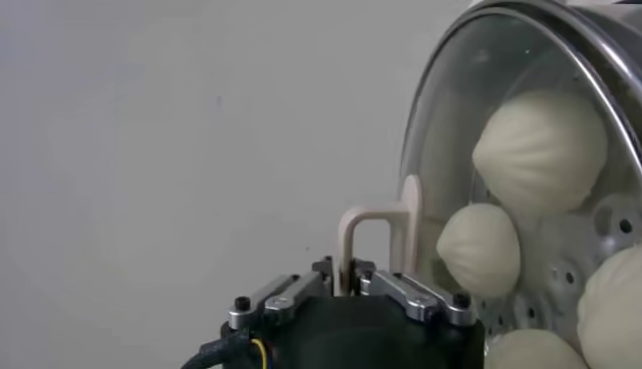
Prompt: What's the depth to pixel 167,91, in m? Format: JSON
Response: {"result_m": 0.48}

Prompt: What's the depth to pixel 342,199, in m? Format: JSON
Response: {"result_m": 0.49}

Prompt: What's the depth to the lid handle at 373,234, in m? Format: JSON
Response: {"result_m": 0.50}

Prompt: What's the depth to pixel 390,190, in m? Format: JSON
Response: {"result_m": 0.49}

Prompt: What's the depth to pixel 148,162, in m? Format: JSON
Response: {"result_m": 0.49}

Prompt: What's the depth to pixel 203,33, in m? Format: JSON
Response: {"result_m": 0.47}

